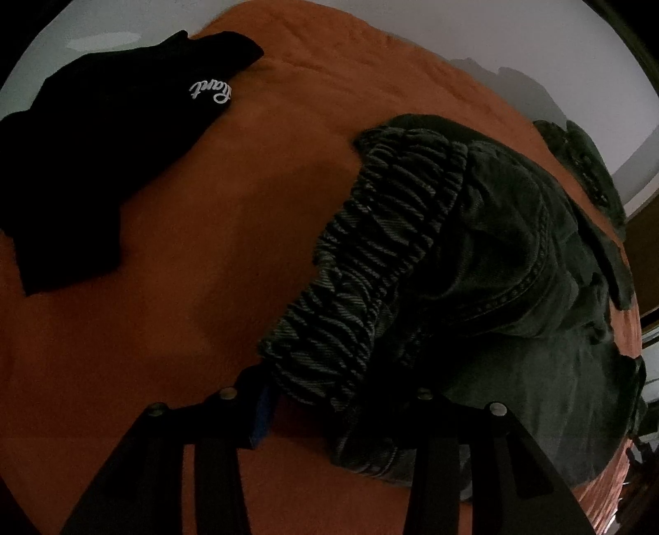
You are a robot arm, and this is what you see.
(1) farther from camera: the orange blanket at pixel 205,247 or the dark grey-green denim garment at pixel 505,255?
Solution: the orange blanket
(2) Identify the one closer to the camera: the spot at pixel 180,353 or the spot at pixel 359,219.
Solution: the spot at pixel 359,219
(3) What's the camera depth reading for the spot at pixel 178,306? Use cm.
Solution: 12.7 centimeters
